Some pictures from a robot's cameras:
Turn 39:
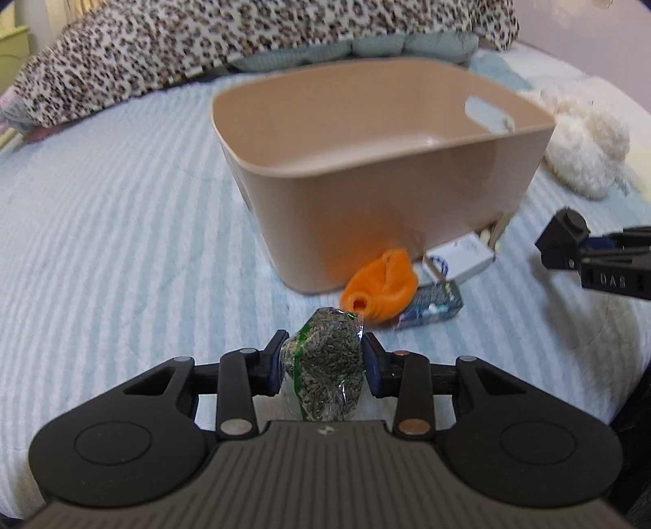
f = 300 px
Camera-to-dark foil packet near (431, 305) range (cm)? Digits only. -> 19.2
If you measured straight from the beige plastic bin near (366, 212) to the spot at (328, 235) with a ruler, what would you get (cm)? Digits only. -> 2.5
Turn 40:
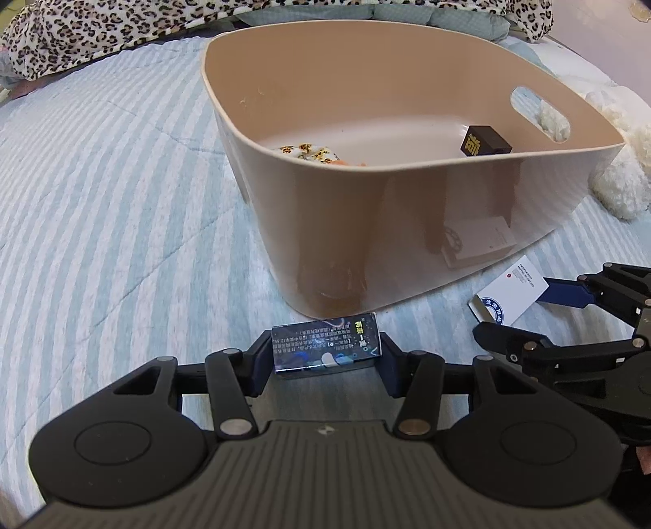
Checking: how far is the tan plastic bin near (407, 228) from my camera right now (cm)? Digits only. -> 9.6
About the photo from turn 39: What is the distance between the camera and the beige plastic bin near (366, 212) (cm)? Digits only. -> 16.7
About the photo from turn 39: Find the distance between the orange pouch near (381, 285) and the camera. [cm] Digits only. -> 19.8
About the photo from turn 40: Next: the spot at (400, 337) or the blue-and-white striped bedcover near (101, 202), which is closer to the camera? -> spot at (400, 337)
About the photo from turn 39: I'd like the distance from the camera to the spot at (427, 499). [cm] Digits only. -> 3.8
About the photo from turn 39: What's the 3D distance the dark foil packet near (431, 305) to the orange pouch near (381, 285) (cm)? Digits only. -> 3.7
